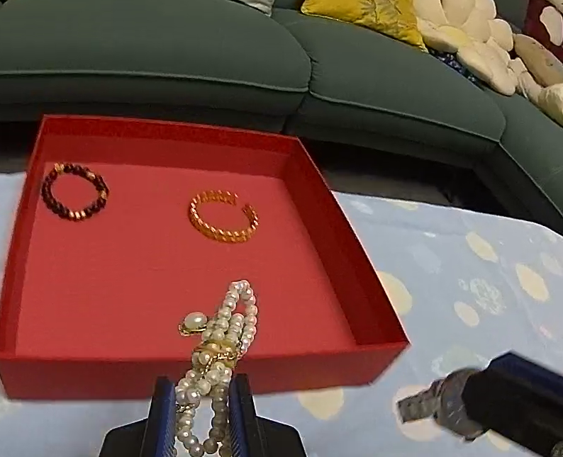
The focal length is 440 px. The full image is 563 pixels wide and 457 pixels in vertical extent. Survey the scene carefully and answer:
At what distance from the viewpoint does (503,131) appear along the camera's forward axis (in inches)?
48.10

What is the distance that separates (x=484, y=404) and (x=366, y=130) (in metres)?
1.02

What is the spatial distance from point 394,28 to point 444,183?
1.908 ft

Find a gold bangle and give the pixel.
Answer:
(223,227)

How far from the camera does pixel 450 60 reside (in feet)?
4.30

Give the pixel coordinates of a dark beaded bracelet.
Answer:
[74,193]

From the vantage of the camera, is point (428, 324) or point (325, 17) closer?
point (428, 324)

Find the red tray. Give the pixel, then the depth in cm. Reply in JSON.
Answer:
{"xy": [76, 367], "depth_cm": 18.6}

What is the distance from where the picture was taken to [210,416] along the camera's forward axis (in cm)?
11.9

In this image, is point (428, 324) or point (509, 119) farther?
point (509, 119)

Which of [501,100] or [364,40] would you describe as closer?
[364,40]

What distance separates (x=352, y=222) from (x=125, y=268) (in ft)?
0.75

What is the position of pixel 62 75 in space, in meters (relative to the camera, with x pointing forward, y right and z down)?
(0.719, -0.394, -0.301)

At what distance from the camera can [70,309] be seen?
10.03 inches

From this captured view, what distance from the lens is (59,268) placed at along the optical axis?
0.28 m

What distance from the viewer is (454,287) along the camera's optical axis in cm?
41.6

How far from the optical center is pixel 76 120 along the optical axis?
34.0cm

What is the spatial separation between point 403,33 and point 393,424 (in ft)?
4.19

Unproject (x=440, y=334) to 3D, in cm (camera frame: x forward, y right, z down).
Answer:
(35.8, 14.1, 8.7)

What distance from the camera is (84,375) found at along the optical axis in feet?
0.64
